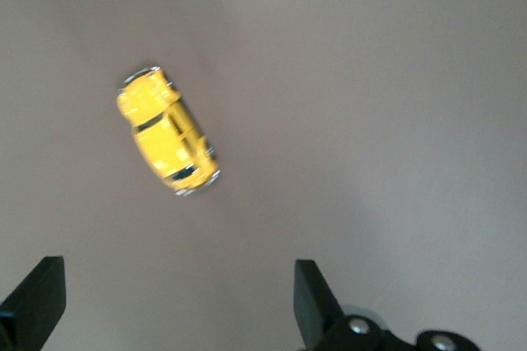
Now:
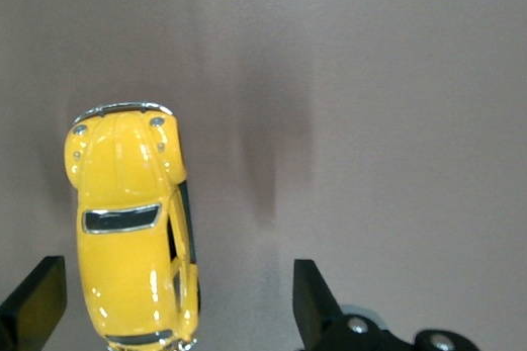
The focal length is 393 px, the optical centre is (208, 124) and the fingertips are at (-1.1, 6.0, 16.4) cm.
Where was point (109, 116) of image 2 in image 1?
[132, 82]
